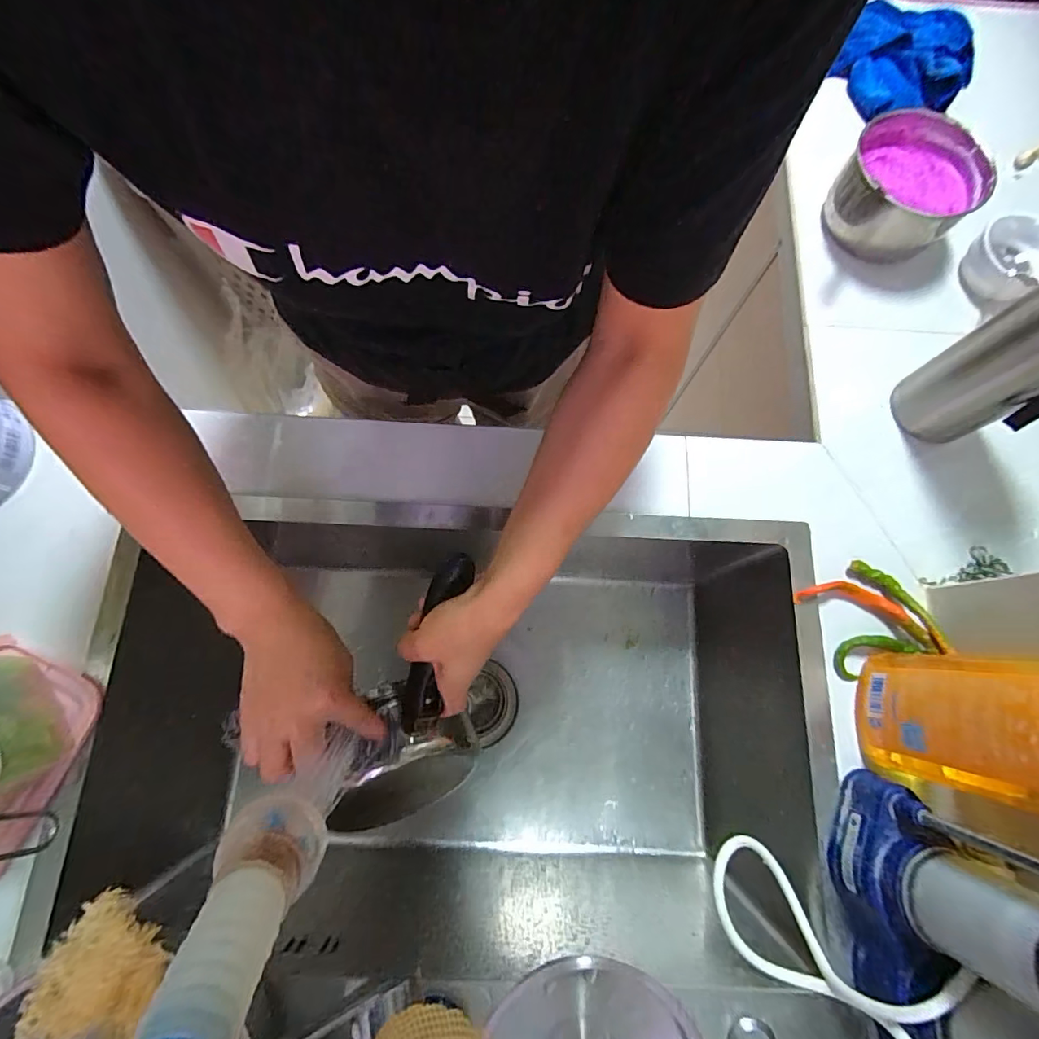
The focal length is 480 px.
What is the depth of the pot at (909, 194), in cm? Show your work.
Endpoints: (831, 239), (969, 133)
Actual size ~ 19.1 cm
Size in the image = sqrt((969 - 831)**2 + (239 - 133)**2) = 174 px
Depth = focal length * actual size / size in the image = 480 * 19.1 / 174 = 52.7 cm
